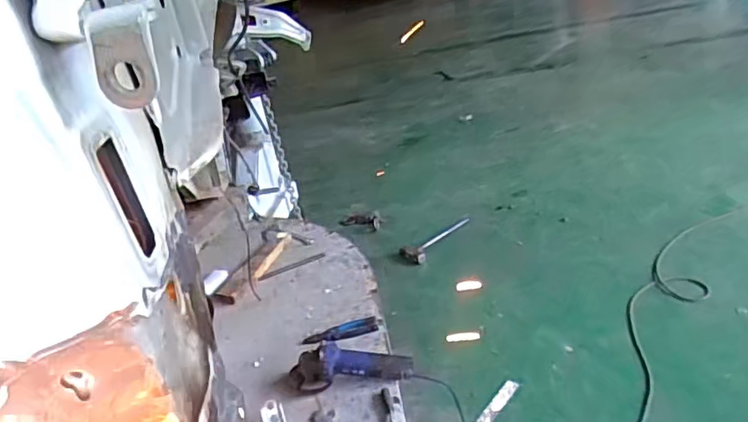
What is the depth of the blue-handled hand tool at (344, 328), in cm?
155.9
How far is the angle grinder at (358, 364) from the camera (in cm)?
137.0
